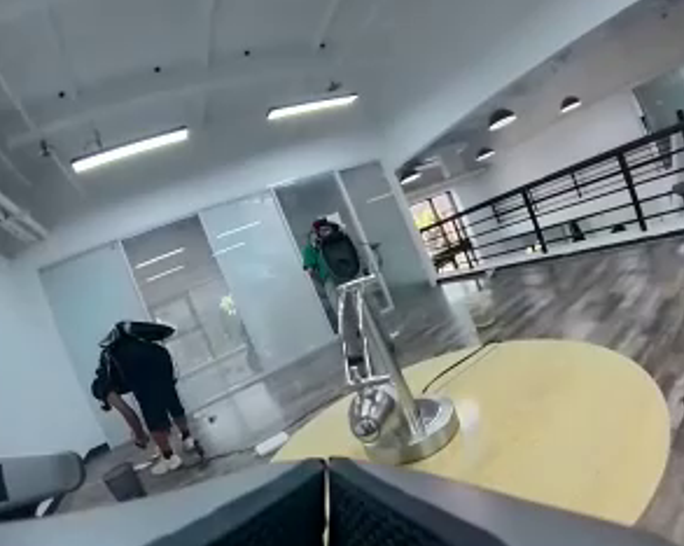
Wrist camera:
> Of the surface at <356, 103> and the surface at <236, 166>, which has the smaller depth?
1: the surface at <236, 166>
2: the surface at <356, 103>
1
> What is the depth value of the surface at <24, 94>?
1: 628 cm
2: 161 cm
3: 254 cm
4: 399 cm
3
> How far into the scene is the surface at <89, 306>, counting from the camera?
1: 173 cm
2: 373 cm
2
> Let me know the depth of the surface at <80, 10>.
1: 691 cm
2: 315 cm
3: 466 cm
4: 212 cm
4
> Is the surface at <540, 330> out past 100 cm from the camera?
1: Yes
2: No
1
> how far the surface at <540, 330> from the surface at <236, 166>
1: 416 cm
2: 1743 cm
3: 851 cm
1
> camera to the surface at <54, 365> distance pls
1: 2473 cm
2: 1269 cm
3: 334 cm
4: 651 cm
3
